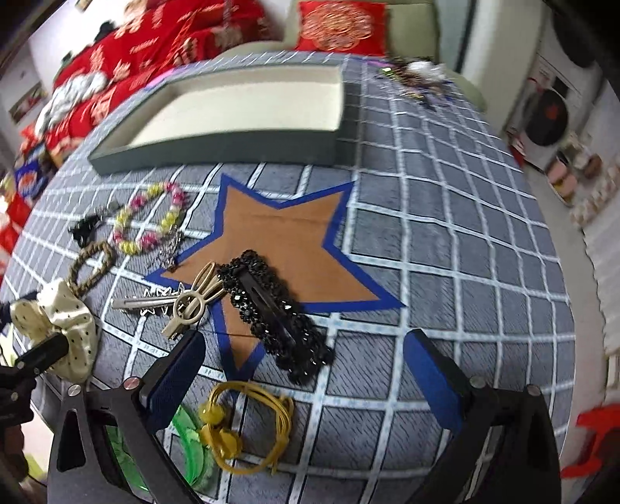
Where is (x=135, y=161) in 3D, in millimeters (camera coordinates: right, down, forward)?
(-175, -107, 185)

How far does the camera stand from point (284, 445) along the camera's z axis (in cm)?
9.4

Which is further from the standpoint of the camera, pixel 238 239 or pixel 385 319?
pixel 238 239

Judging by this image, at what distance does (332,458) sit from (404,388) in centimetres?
5.5

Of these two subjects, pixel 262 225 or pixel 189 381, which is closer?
pixel 189 381

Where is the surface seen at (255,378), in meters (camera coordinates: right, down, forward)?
(-0.025, 0.060, 0.114)

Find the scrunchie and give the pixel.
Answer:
[58,326]

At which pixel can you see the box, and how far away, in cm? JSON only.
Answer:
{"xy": [217, 149], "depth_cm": 17.6}

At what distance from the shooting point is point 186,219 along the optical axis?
16.4cm

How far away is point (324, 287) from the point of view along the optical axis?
0.451 ft

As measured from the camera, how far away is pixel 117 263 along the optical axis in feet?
0.484

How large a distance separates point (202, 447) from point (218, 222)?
0.147 metres

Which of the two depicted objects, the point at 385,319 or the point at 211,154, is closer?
the point at 385,319

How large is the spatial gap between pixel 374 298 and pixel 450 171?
0.518 ft

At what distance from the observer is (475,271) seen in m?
0.139

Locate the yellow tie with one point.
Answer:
(248, 423)

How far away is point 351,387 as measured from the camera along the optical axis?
0.112m

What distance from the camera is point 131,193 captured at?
0.590ft

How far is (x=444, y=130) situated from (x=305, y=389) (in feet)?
1.016

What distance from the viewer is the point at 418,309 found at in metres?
0.128

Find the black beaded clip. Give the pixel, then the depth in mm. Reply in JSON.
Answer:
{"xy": [275, 310], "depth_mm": 126}
